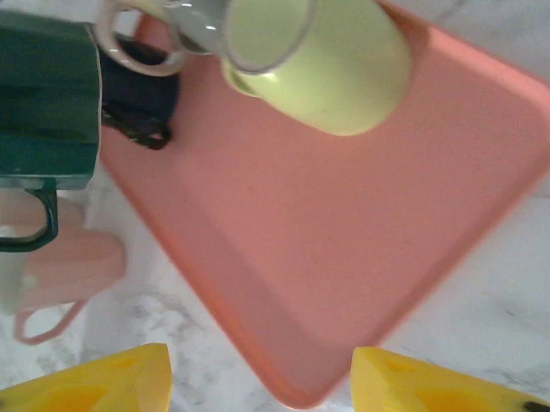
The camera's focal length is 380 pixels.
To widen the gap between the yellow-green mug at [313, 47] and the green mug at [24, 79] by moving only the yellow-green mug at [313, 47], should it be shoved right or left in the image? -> Right
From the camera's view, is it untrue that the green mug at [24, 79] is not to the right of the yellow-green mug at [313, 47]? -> No
